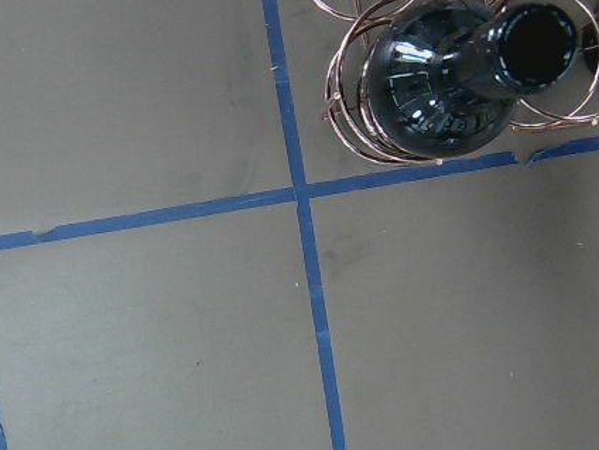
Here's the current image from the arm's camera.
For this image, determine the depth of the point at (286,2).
Depth: 17.7 inches.
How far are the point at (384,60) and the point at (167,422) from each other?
Somewhere around 12.1 inches.
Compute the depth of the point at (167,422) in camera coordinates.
18.5 inches from the camera.
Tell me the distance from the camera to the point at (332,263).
The depth is 18.4 inches.
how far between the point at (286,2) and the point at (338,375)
Somewhere around 10.4 inches.
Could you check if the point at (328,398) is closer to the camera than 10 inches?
No.
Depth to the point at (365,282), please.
It's 18.4 inches away.
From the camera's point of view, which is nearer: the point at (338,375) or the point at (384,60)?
Should be the point at (384,60).
